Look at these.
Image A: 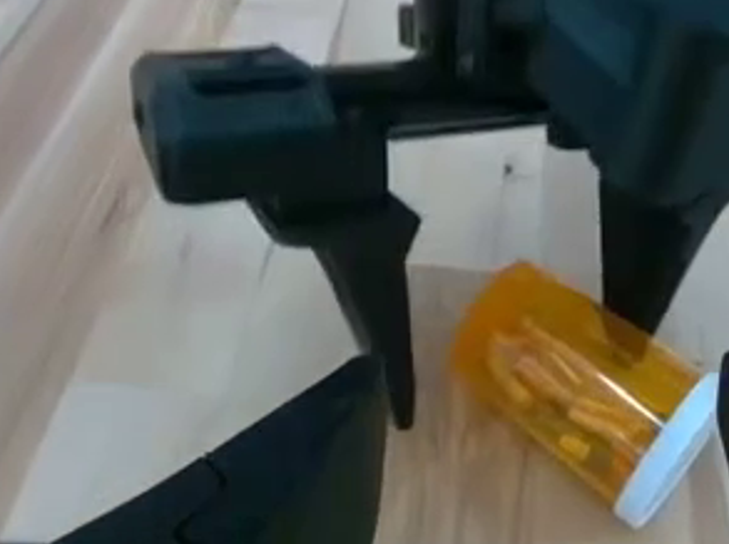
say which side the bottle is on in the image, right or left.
Right.

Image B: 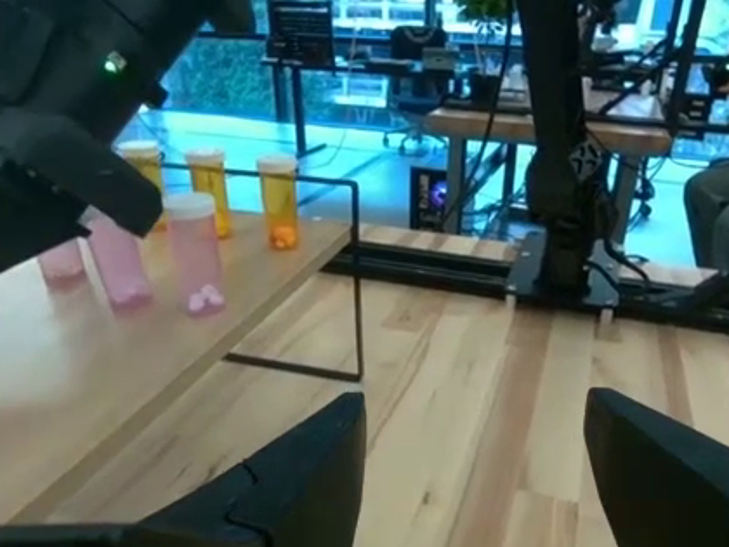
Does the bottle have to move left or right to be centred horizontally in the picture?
Right.

